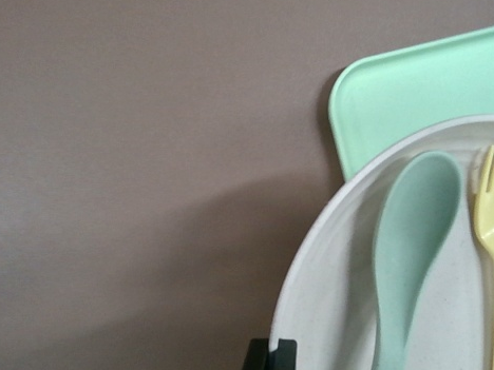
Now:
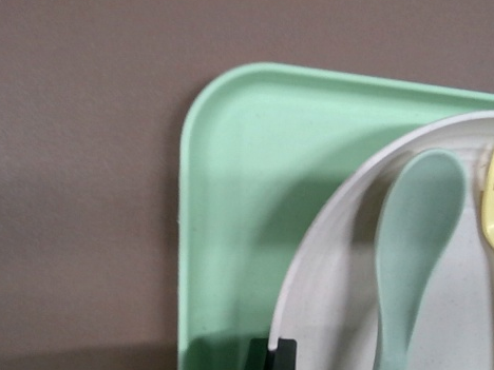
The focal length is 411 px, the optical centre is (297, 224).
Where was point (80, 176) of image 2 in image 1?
[285, 149]
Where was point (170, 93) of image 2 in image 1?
[313, 91]
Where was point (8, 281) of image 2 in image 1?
[269, 212]
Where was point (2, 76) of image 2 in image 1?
[238, 111]
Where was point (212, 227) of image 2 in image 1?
[354, 156]
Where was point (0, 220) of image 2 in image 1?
[257, 183]
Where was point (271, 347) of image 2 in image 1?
on the gripper
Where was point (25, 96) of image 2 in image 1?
[250, 117]
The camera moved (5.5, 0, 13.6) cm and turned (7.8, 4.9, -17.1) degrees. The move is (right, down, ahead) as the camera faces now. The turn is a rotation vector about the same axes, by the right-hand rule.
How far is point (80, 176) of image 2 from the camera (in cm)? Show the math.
Same point in image 1: (285, 149)
Lens distortion: small
With the camera's turn undone = (285, 149) rotated by (-7.8, -4.9, 17.1) degrees = (265, 199)
Shift in x = 265 − 80 = 185 px
Pixels from centre = 265 − 297 = -32 px
Depth = (focal length × move right − pixels from centre × move ahead) / shift = (411 × 5.5 − (-32) × 13.6) / 185 = (2260.5 − (-435.2)) / 185 = 2695.7 / 185 = 14.6 cm
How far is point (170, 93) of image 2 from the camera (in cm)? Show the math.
Same point in image 1: (313, 91)
Lens distortion: small
With the camera's turn undone = (313, 91) rotated by (-7.8, -4.9, 17.1) degrees = (307, 155)
Shift in x = 307 − 170 = 137 px
Pixels from centre = 307 − 297 = 10 px
Depth = (focal length × move right − pixels from centre × move ahead) / shift = (411 × 5.5 − 10 × 13.6) / 137 = (2260.5 − 136) / 137 = 2124.5 / 137 = 15.5 cm
